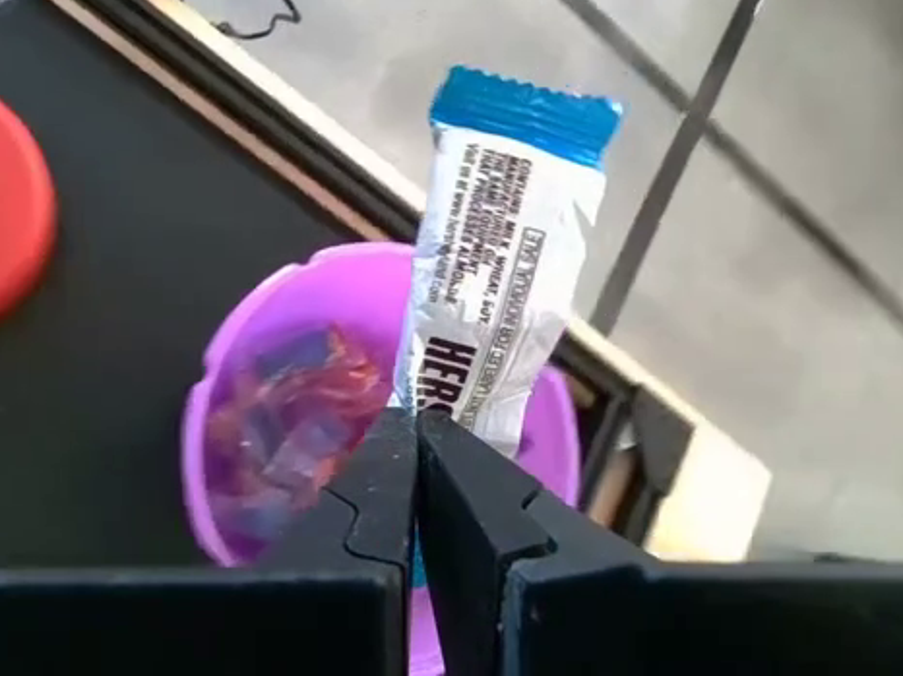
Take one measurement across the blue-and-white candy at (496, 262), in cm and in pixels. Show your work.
Real size: about 2.9 cm
Edges: (418, 244), (576, 281)
Size in the image = sqrt((576 - 418)^2 + (281 - 244)^2) = 162 px
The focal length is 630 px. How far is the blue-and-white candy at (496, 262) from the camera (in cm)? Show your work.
Distance from the camera = focal length * real size / size in the image = 630 * 2.9 / 162 = 11.3 cm
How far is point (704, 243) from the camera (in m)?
1.766
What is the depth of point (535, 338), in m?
0.113
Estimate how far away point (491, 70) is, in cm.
156.4
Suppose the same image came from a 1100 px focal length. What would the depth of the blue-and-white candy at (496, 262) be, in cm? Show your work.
Distance from the camera = focal length * real size / size in the image = 1100 * 2.9 / 162 = 19.7 cm
